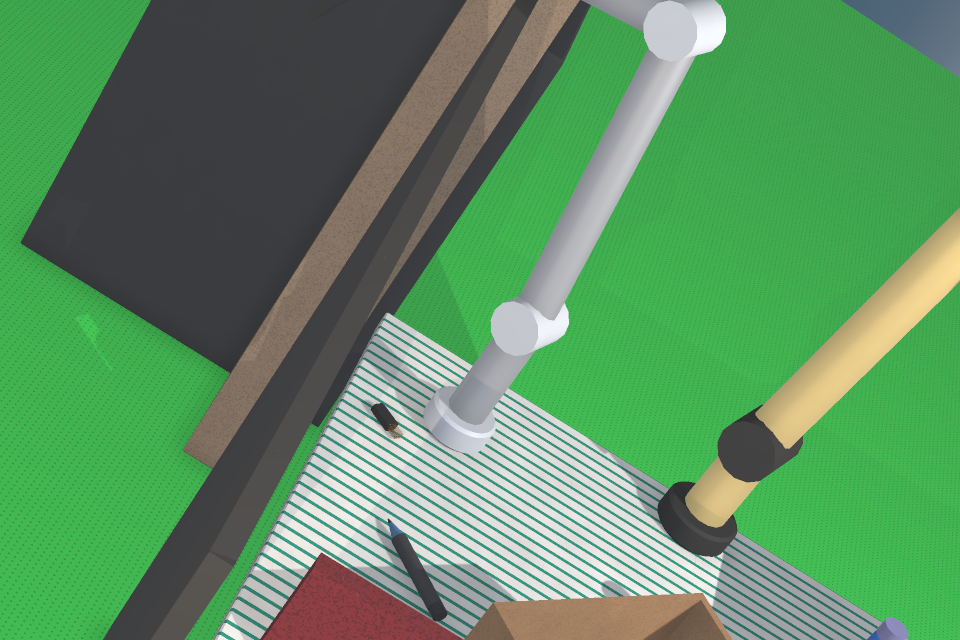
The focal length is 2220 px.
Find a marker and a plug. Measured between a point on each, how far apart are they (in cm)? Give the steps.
Marker: pixel (417, 573), depth ≈ 240.5 cm
Plug: pixel (386, 420), depth ≈ 259.0 cm
Offset across the image ≈ 16.3 cm
Depth offset = 259.0 − 240.5 = 18.5 cm
Straight-line distance = √(offset across the image² + depth offset²) = √(16.3² + 18.5²) = 24.7 cm
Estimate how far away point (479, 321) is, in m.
4.235
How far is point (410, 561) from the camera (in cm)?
241.5
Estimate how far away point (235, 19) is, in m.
3.393
